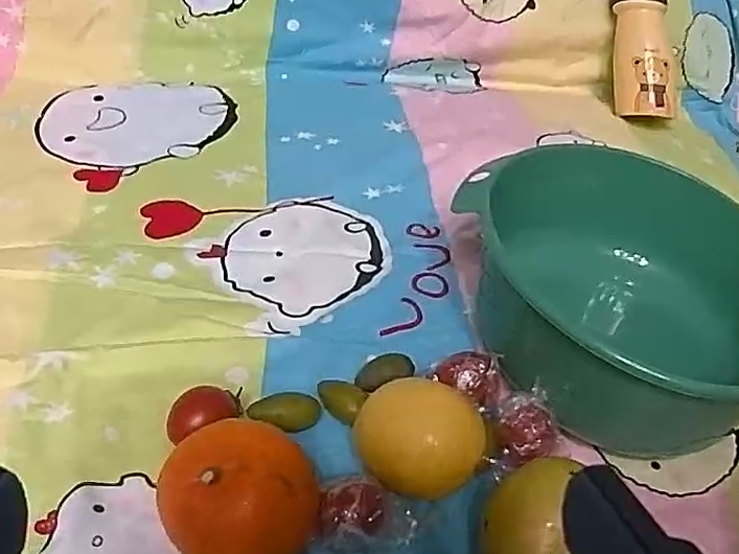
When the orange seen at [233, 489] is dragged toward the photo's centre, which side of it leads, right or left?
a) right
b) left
a) right
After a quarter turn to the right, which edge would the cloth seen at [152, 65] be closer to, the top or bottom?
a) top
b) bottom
a) top
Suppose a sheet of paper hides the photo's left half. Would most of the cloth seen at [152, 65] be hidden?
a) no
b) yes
b) yes
